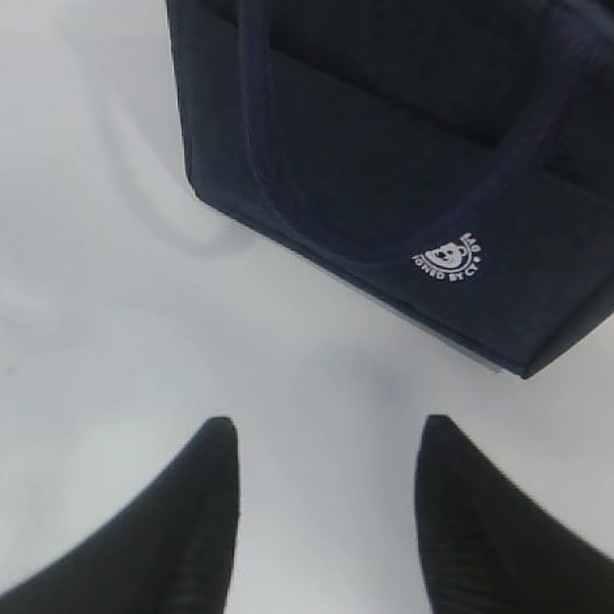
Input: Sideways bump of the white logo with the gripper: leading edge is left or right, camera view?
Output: right
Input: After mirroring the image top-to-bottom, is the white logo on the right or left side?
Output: right
